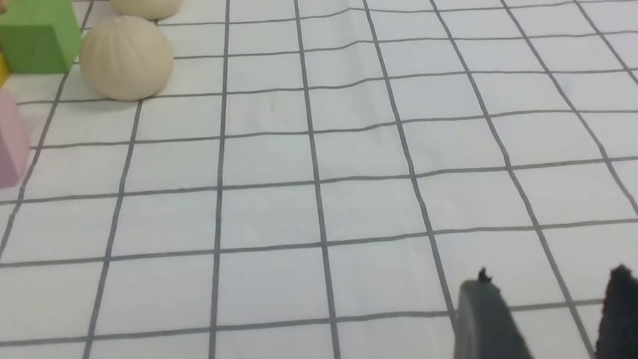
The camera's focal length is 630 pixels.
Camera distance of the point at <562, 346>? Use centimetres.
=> The camera is 23.9 centimetres from the point at <562, 346>.
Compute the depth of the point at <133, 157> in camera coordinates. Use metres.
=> The depth is 0.324 metres.
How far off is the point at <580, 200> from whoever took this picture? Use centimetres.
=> Roughly 29.5 centimetres from the viewpoint.
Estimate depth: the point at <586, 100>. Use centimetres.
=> Depth: 35.1 centimetres.
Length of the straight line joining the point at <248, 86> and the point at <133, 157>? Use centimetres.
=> About 8.3 centimetres.
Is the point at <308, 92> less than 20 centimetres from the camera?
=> No
